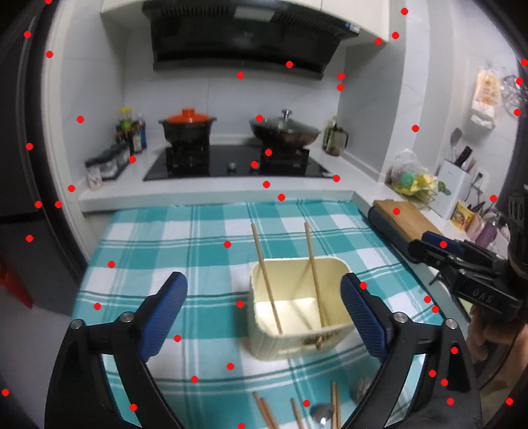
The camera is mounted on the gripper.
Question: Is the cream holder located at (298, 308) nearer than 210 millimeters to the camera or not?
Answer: No

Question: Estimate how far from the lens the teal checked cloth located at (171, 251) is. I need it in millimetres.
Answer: 456 millimeters

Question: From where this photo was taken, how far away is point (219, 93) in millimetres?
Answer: 911 millimeters

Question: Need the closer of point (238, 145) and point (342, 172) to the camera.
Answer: Point (342, 172)

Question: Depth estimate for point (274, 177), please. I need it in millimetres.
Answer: 729 millimeters

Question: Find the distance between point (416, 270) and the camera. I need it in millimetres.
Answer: 434 millimeters

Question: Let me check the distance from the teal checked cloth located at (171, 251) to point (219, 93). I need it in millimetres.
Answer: 865 millimeters

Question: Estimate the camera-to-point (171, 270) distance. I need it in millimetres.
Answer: 409 millimeters

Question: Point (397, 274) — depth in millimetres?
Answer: 461 millimeters

